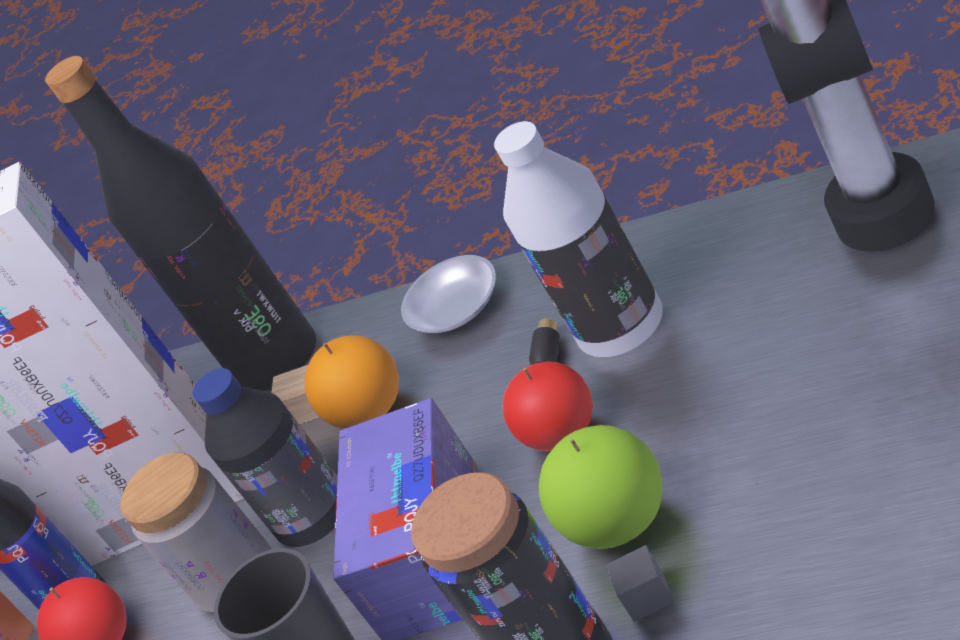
Which is nearer in depth, the bottle seen at 188,239 or the block seen at 639,583? The block.
Which is nearer in depth, pixel 84,427 or pixel 439,527? Pixel 439,527.
Which is nearer in depth, pixel 493,620 or pixel 214,447? Pixel 493,620.
Which is nearer in depth, pixel 604,503 or pixel 188,262? Pixel 604,503.
Could you work out the distance between pixel 439,527 and the jar seen at 189,525 in cm? 27cm.
